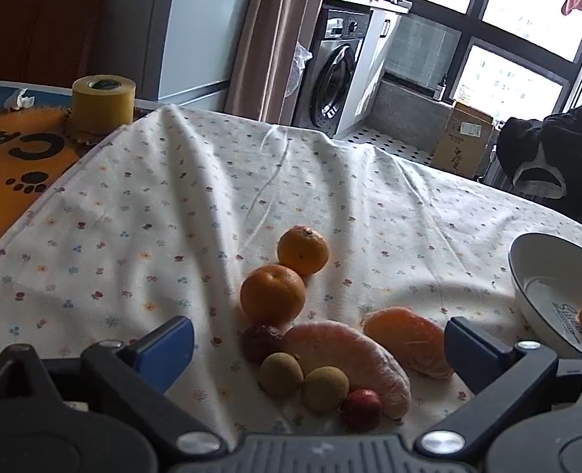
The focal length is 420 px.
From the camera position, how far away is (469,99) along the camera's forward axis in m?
2.613

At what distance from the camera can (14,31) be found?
31.02 inches

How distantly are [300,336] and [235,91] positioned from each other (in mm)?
1092

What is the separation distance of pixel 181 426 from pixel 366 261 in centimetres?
30.8

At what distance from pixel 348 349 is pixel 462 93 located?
9.325 feet

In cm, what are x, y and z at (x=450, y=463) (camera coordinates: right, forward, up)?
(2.4, 5.4, -3.5)

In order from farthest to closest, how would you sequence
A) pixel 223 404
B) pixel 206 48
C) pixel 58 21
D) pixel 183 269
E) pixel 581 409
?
pixel 206 48 > pixel 58 21 > pixel 183 269 > pixel 223 404 > pixel 581 409

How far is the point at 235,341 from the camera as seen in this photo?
0.257 m

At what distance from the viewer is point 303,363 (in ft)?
0.814

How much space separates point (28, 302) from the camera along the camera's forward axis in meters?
0.234

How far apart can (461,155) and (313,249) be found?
2.375 metres

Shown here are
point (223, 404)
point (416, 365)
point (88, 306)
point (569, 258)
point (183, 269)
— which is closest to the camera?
point (223, 404)

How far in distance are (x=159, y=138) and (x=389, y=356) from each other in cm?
34.1

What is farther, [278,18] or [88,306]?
[278,18]

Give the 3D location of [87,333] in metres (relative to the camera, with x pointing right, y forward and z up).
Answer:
(-0.126, 0.232, -0.060)

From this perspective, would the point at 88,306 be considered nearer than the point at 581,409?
No

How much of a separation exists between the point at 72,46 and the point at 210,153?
667 mm

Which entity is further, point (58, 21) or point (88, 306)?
point (58, 21)

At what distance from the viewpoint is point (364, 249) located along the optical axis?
1.213 ft

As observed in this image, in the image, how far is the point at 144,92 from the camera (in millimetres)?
944

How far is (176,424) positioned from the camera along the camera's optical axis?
0.067m

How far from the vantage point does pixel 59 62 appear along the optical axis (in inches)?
32.12

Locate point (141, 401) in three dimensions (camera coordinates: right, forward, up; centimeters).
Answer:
(-2.9, 7.2, -3.2)
